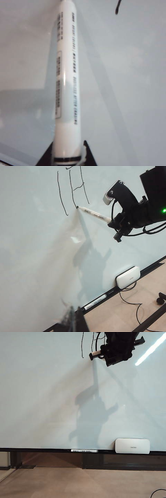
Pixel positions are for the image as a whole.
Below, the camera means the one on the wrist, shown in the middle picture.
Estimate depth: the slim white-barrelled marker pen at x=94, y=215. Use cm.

The camera sees the slim white-barrelled marker pen at x=94, y=215 at a depth of 51.7 cm.

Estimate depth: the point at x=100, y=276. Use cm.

The camera sees the point at x=100, y=276 at a depth of 65.0 cm.

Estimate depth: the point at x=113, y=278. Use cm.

The camera sees the point at x=113, y=278 at a depth of 68.8 cm.

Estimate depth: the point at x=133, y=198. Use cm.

The camera sees the point at x=133, y=198 at a depth of 39.8 cm.

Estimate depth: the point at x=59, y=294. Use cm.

The camera sees the point at x=59, y=294 at a depth of 58.2 cm.

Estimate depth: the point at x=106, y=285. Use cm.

The camera sees the point at x=106, y=285 at a depth of 68.0 cm.

